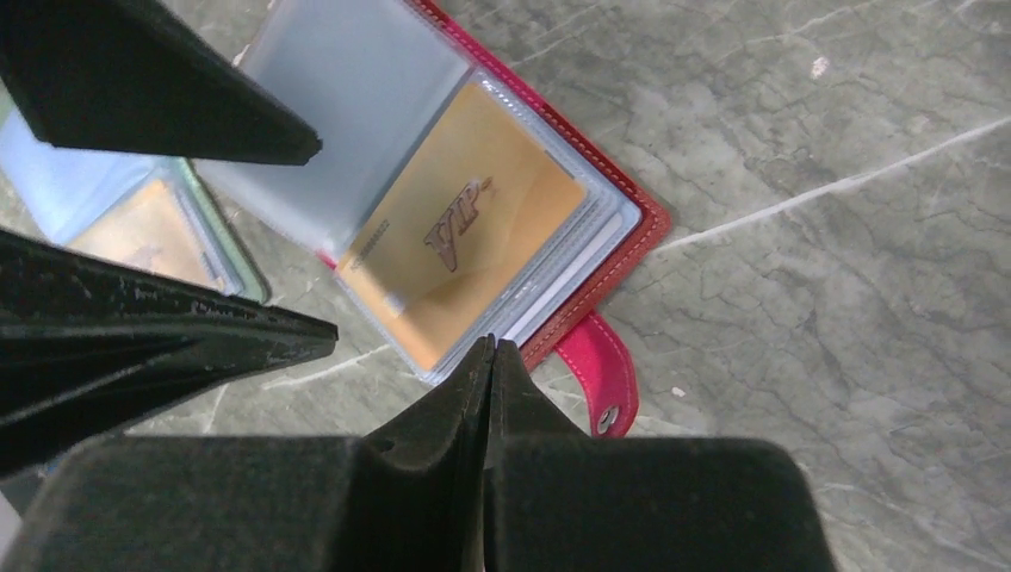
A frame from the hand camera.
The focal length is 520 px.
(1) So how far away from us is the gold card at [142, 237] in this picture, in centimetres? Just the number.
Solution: 23.6
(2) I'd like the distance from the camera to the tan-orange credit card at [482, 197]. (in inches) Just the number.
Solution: 6.6
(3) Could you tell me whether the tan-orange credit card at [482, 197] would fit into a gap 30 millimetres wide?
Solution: No.
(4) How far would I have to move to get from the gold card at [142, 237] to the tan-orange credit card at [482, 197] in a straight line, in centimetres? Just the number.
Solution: 17.4
